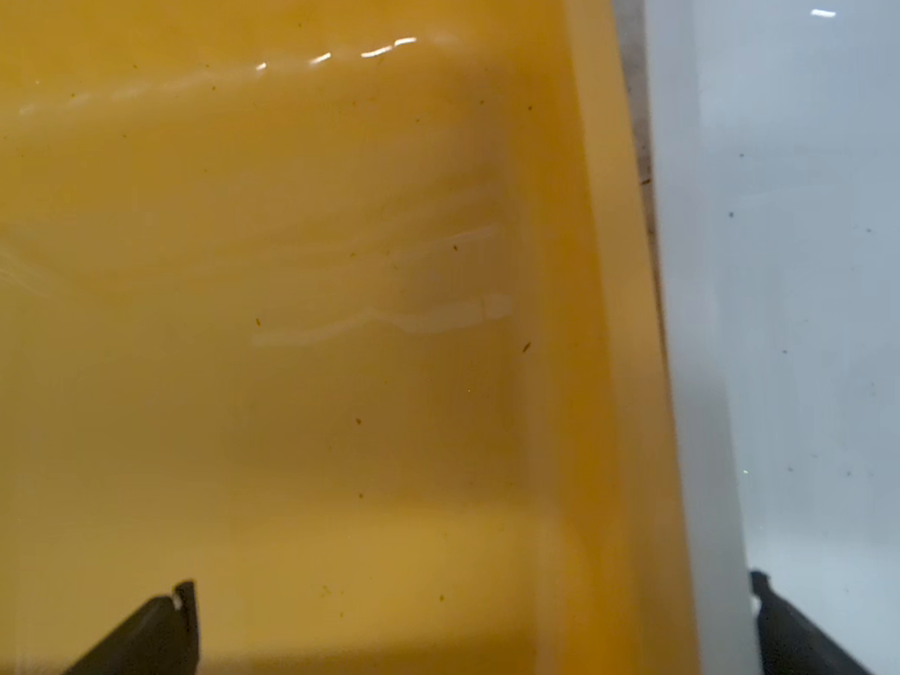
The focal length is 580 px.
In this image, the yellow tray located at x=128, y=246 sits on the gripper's left.
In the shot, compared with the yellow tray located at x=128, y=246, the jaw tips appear lower.
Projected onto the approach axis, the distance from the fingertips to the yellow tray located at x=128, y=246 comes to 104 millimetres.
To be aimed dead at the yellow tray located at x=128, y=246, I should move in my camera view up.
